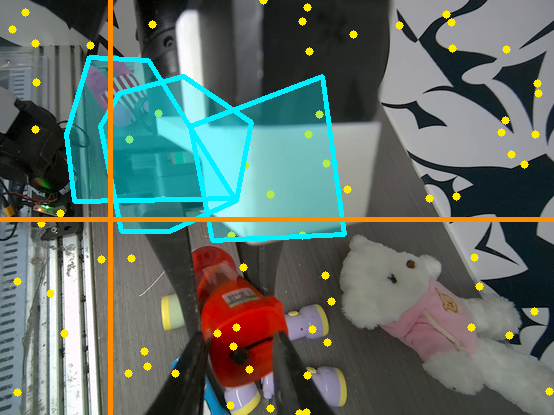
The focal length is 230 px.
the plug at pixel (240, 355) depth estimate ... 10 cm
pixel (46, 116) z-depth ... 28 cm
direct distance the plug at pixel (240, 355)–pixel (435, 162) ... 65 cm
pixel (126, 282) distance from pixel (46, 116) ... 25 cm
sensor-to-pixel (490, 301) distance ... 46 cm
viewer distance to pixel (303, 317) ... 37 cm
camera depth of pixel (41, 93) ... 41 cm
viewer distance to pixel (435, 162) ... 60 cm
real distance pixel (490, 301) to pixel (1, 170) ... 78 cm
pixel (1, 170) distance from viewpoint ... 26 cm
